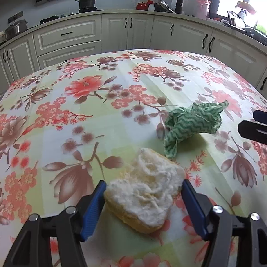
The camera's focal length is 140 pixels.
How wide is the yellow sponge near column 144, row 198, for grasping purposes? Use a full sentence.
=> The width across the yellow sponge near column 144, row 198 works out to 4.6 centimeters.
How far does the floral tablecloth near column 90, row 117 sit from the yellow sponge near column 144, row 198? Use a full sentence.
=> The distance from the yellow sponge near column 144, row 198 to the floral tablecloth near column 90, row 117 is 13.7 centimeters.
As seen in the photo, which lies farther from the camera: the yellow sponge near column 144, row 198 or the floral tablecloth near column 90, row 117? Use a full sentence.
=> Given the yellow sponge near column 144, row 198 and the floral tablecloth near column 90, row 117, the farther one from the lens is the floral tablecloth.
